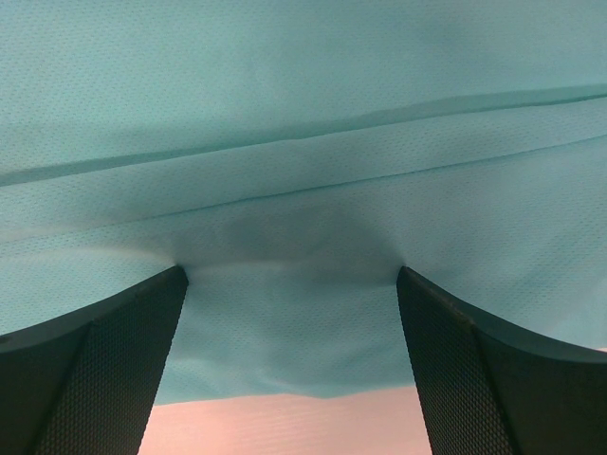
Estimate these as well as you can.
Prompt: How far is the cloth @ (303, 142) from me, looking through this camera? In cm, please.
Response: The cloth @ (303, 142) has a depth from the camera of 13 centimetres.

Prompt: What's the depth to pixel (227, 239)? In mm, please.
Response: The distance from the camera to pixel (227, 239) is 144 millimetres.

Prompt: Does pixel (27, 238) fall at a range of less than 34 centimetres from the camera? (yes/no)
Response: Yes

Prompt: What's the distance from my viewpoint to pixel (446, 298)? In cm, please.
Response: Pixel (446, 298) lies at roughly 11 centimetres from the camera.

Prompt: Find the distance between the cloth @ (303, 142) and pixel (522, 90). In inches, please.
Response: Between the cloth @ (303, 142) and pixel (522, 90), the distance is 3 inches.

